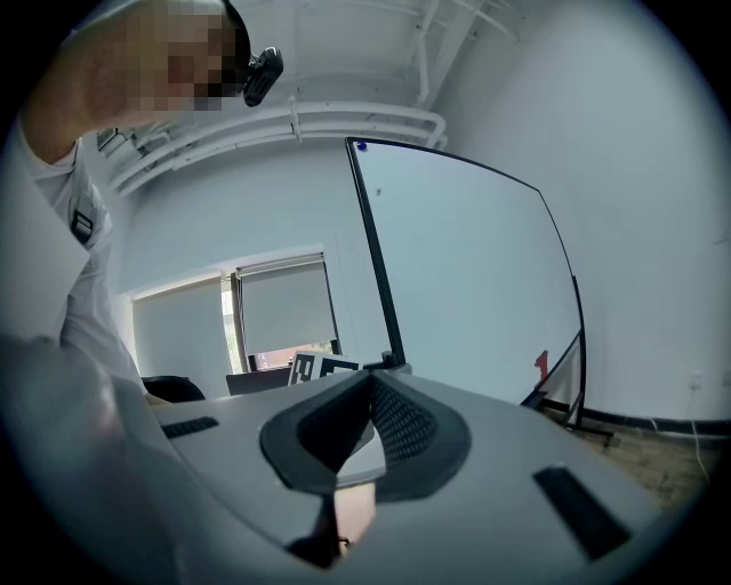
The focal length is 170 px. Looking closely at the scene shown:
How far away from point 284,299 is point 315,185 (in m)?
0.98

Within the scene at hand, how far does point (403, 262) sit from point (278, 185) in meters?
1.47

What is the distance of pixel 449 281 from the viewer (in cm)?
39.0

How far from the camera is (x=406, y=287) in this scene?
354 millimetres

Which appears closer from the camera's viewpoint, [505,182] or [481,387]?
[481,387]

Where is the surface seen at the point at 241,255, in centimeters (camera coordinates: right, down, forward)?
(-93.7, -24.7, 110.1)

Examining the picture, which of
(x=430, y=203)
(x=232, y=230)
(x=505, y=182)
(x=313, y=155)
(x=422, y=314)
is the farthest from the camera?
(x=313, y=155)

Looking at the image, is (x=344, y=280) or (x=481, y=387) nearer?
(x=481, y=387)

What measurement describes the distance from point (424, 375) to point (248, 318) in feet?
4.40

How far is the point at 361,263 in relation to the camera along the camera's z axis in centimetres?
127.5

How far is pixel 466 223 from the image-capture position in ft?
1.46

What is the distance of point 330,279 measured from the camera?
1230 millimetres

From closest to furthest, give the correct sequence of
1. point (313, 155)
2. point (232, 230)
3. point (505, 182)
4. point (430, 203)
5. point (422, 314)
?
point (422, 314) < point (430, 203) < point (505, 182) < point (232, 230) < point (313, 155)

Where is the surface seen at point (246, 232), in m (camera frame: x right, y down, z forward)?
(-0.941, -0.433, 1.137)

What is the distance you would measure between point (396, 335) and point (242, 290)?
1.36 metres

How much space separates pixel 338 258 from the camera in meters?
1.25

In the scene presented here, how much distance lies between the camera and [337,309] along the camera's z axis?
4.088 ft

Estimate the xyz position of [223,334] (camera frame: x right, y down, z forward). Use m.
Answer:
(-1.112, 0.350, 1.075)

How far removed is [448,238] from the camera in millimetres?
414

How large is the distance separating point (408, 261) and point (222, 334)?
4.794ft

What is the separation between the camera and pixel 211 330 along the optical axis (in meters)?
1.06

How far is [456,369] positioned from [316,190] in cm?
152.3

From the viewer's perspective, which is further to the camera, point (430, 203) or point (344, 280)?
point (344, 280)
